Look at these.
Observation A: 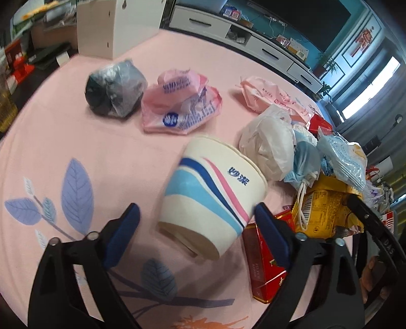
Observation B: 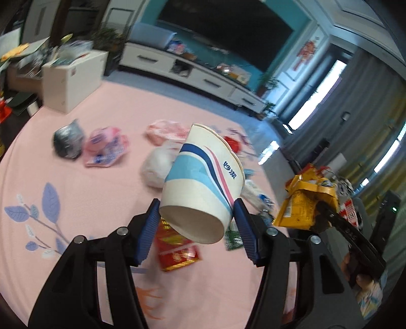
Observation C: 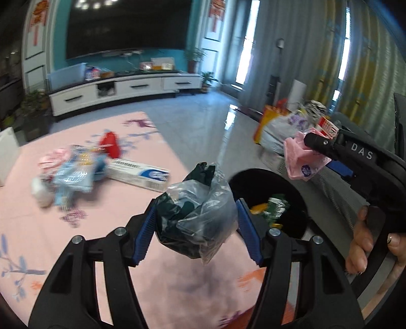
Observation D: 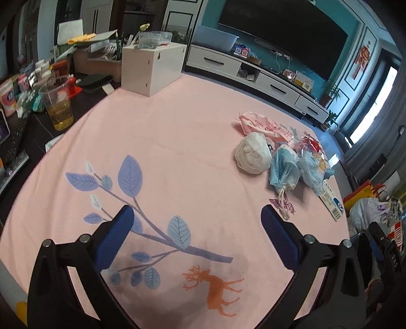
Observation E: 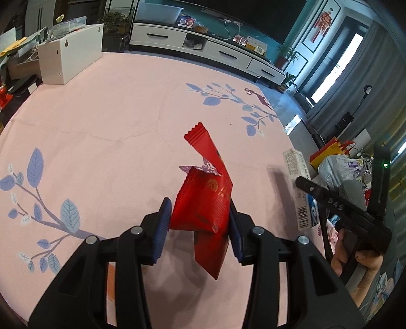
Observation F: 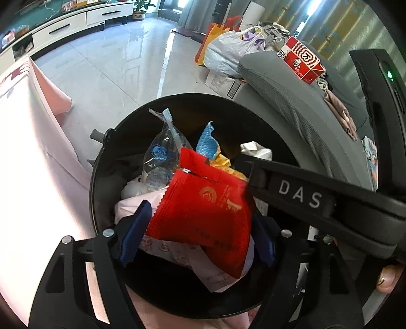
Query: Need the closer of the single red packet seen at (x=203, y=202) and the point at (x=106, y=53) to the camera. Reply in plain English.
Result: The closer one is the single red packet seen at (x=203, y=202).
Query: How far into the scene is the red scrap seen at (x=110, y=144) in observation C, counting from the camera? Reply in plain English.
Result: Somewhere near 34 cm.
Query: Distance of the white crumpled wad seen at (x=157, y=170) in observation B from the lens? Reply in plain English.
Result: Close to 24 cm.
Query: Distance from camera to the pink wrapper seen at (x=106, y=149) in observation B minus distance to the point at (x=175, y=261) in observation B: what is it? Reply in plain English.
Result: About 4 cm further away.
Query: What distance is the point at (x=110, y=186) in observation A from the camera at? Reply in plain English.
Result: 12 cm, roughly.
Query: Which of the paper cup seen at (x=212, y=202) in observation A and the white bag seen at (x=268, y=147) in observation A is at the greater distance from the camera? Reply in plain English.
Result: The white bag is more distant.
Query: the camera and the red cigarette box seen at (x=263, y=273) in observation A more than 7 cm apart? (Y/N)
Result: Y
